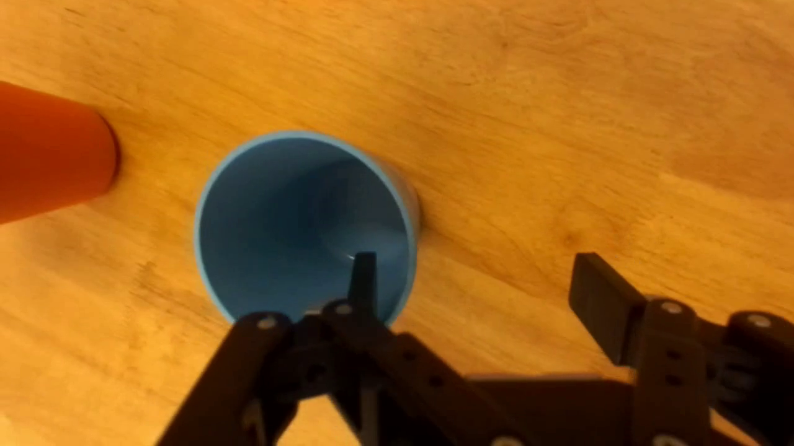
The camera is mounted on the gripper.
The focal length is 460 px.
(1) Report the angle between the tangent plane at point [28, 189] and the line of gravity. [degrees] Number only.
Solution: 9
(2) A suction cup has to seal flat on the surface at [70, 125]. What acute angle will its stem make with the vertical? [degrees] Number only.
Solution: 86
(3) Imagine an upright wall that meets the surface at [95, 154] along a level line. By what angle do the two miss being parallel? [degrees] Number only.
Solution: 8
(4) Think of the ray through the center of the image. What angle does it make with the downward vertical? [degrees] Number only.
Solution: 16
